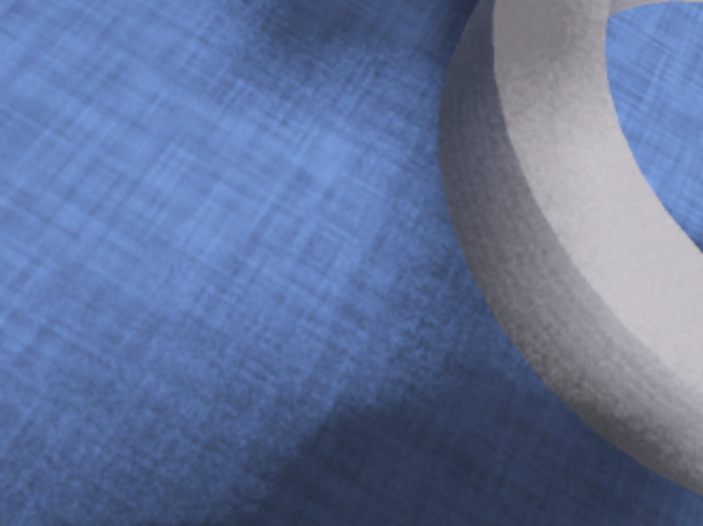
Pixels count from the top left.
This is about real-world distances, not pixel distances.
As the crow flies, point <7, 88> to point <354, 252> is 54 mm.
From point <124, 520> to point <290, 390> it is 26 mm.
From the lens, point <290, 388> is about 131 mm away.
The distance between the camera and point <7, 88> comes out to 139 mm.
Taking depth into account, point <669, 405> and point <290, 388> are 48 mm apart.
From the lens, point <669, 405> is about 123 mm away.
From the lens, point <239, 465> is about 126 mm away.
